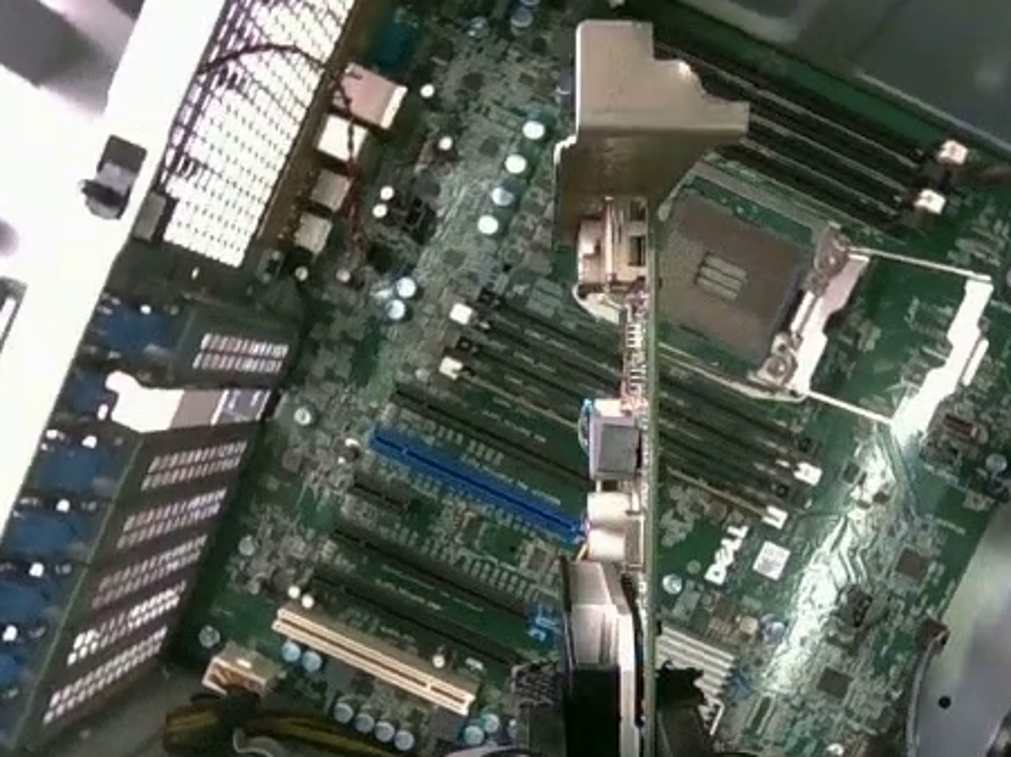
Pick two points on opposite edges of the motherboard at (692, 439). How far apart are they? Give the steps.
True span ≈ 30.2 cm
Endpoints: (273, 270), (971, 552)
Span in pixels = √((971 − 273)² + (552 − 270)²) = 753 px
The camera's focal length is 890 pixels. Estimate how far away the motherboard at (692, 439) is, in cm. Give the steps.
Depth = focal length × true span ÷ span in pixels = 890 × 30.2 ÷ 753 = 35.7 cm
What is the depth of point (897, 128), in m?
0.349
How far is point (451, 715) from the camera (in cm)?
36.0
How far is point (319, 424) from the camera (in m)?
0.359
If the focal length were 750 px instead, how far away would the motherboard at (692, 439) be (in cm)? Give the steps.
Depth = focal length × true span ÷ span in pixels = 750 × 30.2 ÷ 753 = 30.1 cm
